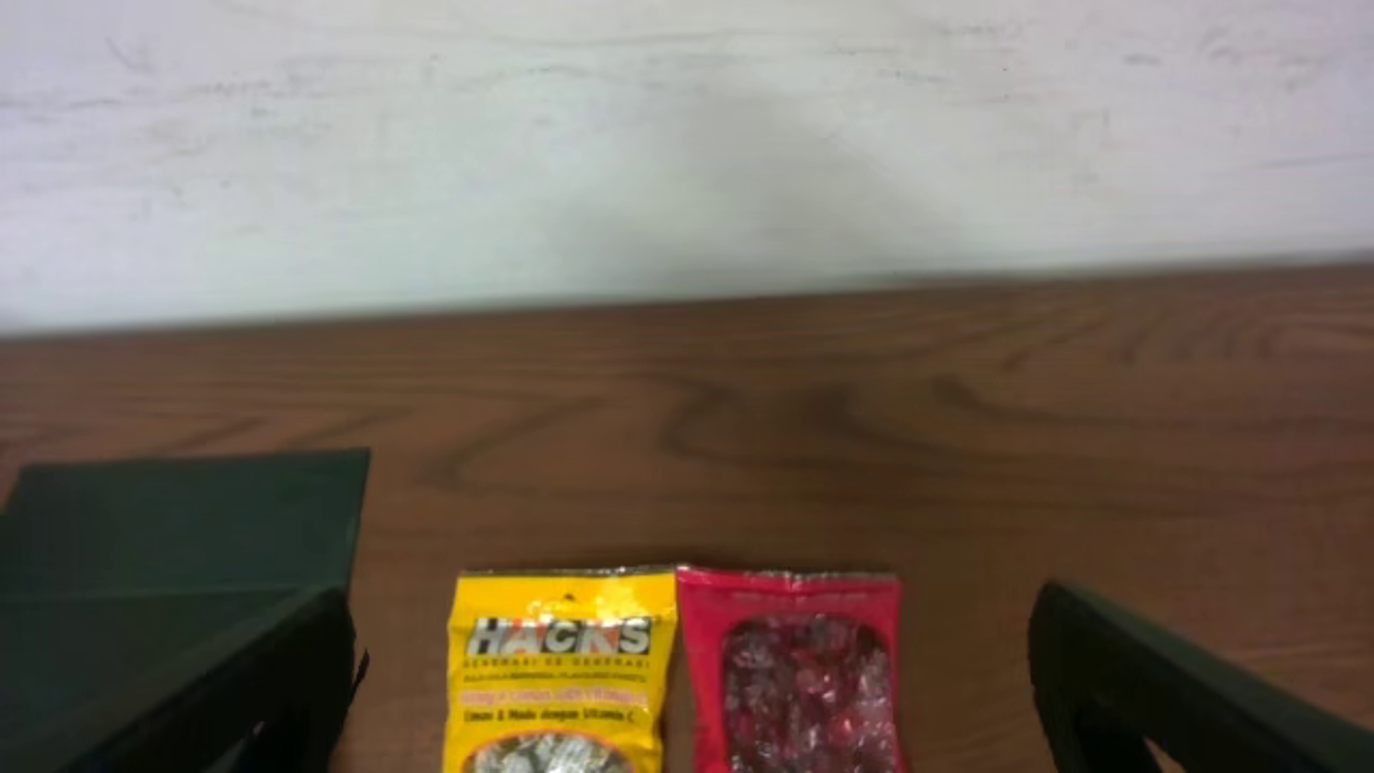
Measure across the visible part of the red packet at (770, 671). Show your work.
True size: about 9.4 cm
Edge pixels: (692, 671), (896, 671)
Size in pixels = 896 - 692 = 204 px
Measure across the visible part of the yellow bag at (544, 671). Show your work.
True size: about 10.3 cm
Edge pixels: (449, 671), (666, 671)
Size in pixels = 666 - 449 = 217 px
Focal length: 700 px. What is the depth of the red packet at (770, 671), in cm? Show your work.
Distance = focal length * true size / size in pixels = 700 * 9.4 / 204 = 32.3 cm
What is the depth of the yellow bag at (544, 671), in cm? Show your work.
Distance = focal length * true size / size in pixels = 700 * 10.3 / 217 = 33.2 cm
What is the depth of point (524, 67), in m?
0.340
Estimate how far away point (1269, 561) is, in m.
0.365
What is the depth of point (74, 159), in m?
0.363
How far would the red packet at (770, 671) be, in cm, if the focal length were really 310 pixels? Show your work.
Distance = focal length * true size / size in pixels = 310 * 9.4 / 204 = 14.3 cm
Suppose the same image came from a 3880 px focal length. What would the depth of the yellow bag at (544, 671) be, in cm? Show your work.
Distance = focal length * true size / size in pixels = 3880 * 10.3 / 217 = 184.2 cm
